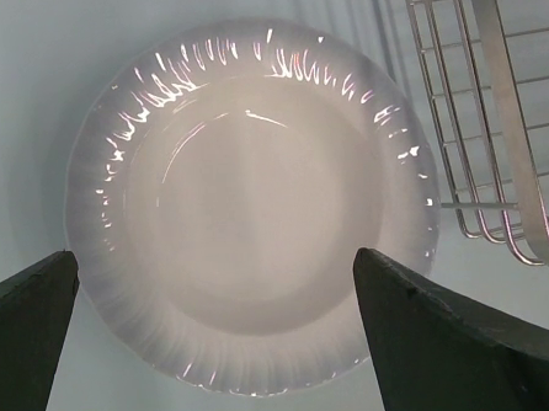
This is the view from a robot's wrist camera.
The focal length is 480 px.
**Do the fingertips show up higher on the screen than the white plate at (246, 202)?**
No.

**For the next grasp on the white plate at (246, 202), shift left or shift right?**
right

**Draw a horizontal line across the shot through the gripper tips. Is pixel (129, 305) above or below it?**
In the shot, pixel (129, 305) is below the gripper tips.

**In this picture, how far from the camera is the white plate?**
The camera is 29.4 centimeters from the white plate.

